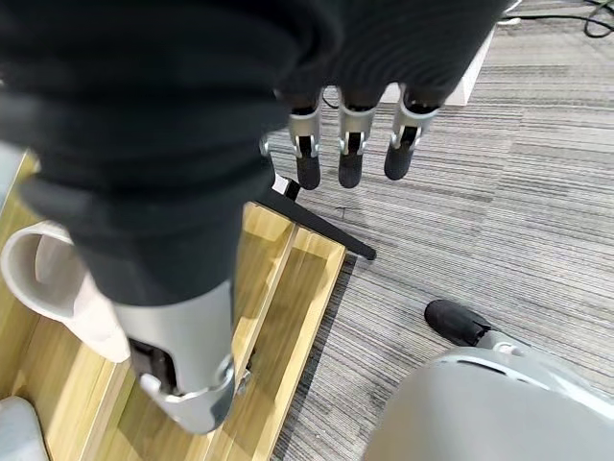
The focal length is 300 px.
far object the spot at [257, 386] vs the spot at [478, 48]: spot at [257, 386]
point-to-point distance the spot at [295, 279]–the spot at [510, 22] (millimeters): 708
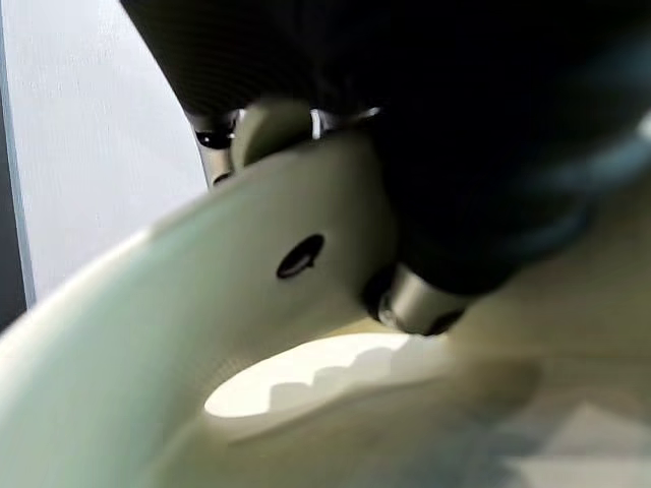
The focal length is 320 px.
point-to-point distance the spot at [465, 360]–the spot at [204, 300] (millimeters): 72
